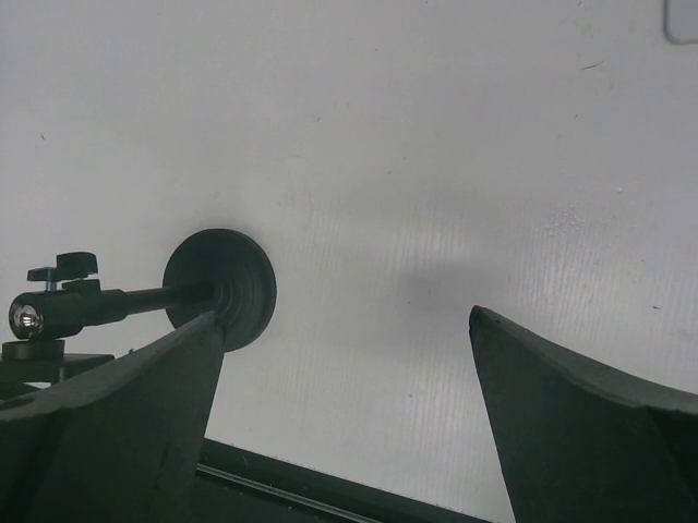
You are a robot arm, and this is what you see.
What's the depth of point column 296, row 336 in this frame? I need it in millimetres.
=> About 368 millimetres.
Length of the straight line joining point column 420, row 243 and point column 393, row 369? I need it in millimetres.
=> Estimated: 104 millimetres.
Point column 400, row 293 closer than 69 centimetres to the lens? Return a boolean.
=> true
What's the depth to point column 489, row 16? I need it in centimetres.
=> Estimated at 31.5 centimetres.
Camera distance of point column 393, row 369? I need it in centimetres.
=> About 34.2 centimetres from the camera.
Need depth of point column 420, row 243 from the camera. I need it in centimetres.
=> 33.4 centimetres from the camera.
